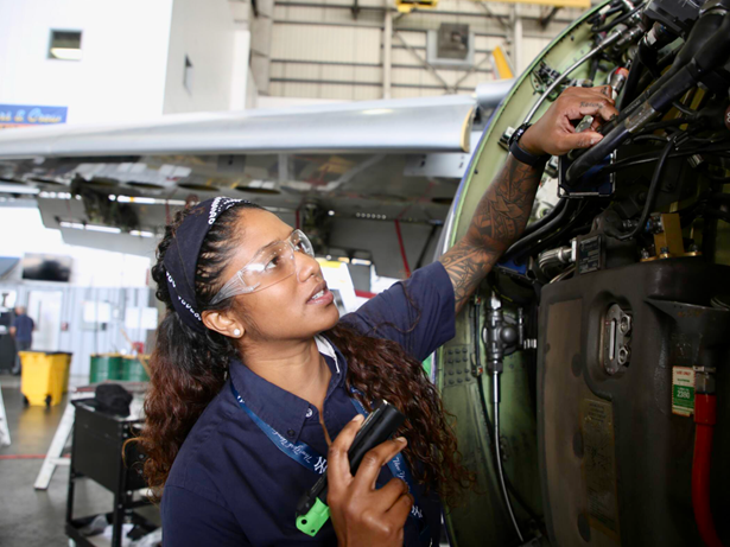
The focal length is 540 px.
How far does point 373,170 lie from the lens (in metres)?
3.29

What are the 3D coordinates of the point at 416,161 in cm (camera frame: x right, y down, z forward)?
(28, -60, 293)

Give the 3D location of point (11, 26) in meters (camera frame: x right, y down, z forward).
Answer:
(-4.38, -3.06, 6.71)

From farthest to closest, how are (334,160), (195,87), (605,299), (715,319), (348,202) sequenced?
(195,87) > (348,202) > (334,160) > (605,299) > (715,319)

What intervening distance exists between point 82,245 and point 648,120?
495 centimetres

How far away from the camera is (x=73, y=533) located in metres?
2.75

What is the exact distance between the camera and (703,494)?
2.52 ft

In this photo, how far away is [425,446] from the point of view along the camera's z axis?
3.74 ft

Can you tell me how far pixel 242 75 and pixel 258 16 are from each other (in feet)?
16.3

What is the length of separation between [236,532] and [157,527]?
248cm

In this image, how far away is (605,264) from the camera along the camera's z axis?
3.41 ft

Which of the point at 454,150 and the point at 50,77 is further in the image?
the point at 50,77

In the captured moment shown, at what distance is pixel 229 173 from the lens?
353 centimetres

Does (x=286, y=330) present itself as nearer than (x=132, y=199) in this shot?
Yes

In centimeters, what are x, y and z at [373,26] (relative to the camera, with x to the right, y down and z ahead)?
(23, -679, 1487)

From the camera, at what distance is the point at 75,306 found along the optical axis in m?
11.0

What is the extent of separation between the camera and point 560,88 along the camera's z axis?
151cm

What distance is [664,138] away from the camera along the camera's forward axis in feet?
3.04

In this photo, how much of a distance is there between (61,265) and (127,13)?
6860 millimetres

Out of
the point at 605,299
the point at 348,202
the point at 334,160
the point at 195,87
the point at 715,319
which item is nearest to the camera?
the point at 715,319

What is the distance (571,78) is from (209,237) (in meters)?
1.11

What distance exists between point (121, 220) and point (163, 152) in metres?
1.96

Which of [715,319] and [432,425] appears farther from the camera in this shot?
[432,425]
